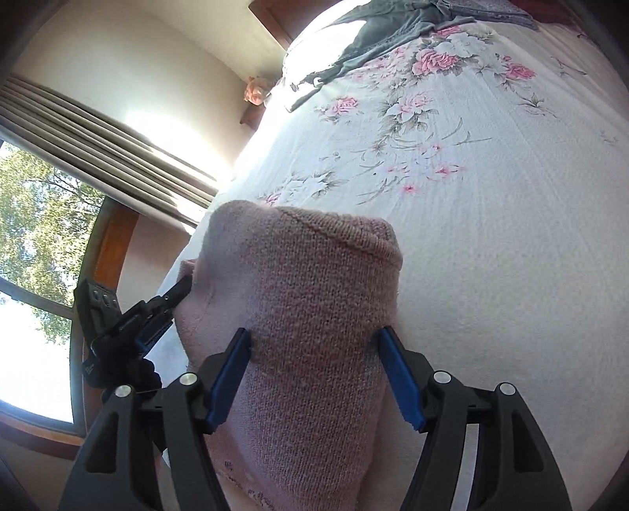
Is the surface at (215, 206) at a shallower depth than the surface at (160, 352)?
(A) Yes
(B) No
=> B
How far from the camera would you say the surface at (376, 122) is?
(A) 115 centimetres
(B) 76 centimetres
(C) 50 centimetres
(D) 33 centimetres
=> C
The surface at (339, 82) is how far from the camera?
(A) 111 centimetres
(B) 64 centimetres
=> B
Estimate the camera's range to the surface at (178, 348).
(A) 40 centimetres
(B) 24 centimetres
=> A
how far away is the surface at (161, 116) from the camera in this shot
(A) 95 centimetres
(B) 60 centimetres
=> A
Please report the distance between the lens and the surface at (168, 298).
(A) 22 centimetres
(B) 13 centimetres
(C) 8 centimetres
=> A
